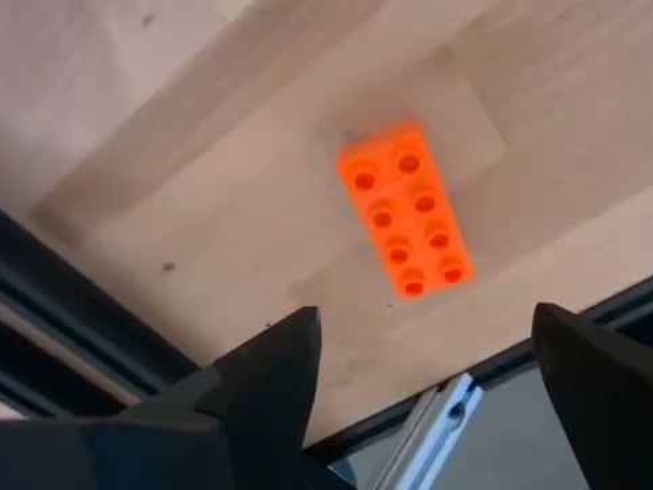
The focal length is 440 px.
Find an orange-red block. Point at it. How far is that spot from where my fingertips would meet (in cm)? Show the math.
Where the fingertips would meet: pixel (424, 326), depth ≈ 11.0 cm
Orange-red block: pixel (406, 210), depth ≈ 16.5 cm
Forward = object depth − fingertip depth = 16.5 − 11.0 = 5.5 cm
Right of the fingertips ≈ -0.2 cm
Down from the fingertips ≈ -3.3 cm
Total distance = √(forward² + right² + down²) = √(5.5² + (-0.2)² + (-3.3)²) = 6.4 cm
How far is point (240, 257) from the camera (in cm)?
19.5
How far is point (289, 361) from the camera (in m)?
0.084
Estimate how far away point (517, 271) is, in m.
0.207
